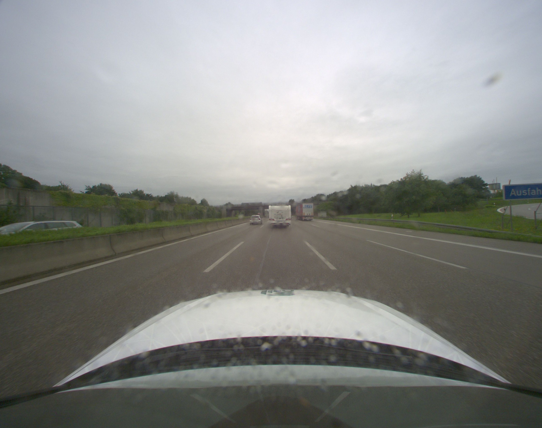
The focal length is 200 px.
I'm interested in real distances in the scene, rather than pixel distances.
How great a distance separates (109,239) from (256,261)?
5943 mm

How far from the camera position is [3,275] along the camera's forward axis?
4.67 metres

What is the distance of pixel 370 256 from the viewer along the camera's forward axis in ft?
23.3

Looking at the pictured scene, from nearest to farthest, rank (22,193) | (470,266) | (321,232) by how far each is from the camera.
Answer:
(470,266), (321,232), (22,193)

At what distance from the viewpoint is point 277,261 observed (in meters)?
6.59

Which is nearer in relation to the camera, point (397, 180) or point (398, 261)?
point (398, 261)

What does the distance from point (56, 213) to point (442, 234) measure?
46.6 metres

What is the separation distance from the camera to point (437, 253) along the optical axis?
7.38 m

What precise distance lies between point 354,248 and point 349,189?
74.4m

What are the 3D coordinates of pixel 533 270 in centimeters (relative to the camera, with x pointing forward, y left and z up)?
(518, -661, -144)

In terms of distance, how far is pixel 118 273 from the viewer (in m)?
5.39

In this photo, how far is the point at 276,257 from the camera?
23.3ft

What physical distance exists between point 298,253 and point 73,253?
7.35 metres

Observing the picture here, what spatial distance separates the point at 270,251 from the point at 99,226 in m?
8.90

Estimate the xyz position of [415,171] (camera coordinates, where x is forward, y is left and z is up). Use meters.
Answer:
(42.44, -29.48, 8.45)

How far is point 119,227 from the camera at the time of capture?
10435 mm

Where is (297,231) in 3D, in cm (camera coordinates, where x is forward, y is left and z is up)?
(1807, -203, -164)

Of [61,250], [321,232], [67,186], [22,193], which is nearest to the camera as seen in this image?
[61,250]

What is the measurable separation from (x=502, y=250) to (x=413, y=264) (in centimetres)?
511

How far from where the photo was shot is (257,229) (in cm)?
2099

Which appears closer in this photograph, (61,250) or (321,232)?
(61,250)

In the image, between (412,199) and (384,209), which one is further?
(384,209)

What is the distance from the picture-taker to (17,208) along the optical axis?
25.4 m
